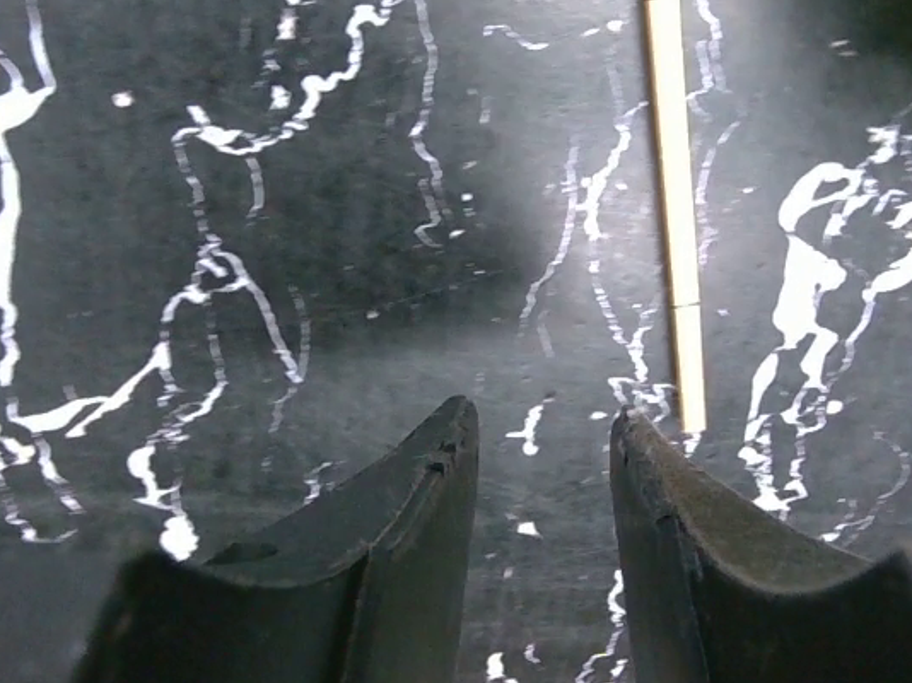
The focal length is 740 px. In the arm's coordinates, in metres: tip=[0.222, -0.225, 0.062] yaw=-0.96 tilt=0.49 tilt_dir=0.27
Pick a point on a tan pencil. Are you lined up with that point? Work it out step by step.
Tan pencil: pixel (673, 188)
Spot straight below the gripper: (511, 327)
Offset right in the image ≈ 0.039 m
Offset up in the image ≈ 0.036 m
Image right, in the arm's axes = (cos(yaw), sin(yaw)) = (cos(-0.96), sin(-0.96)) = (0.574, -0.819)
Image up, in the arm's axes = (-sin(yaw), cos(yaw)) = (0.819, 0.574)
Move = offset right · image right + offset up · image up = 0.039 · (0.574, -0.819) + 0.036 · (0.819, 0.574) = (0.052, -0.011) m
Target = tip + move = (0.222, -0.225) + (0.052, -0.011) = (0.274, -0.236) m
Length of the move = √(0.052² + (-0.011)²) = 0.053 m
Lined up (within 0.02 m)? 0.053 ≥ 0.02, so no
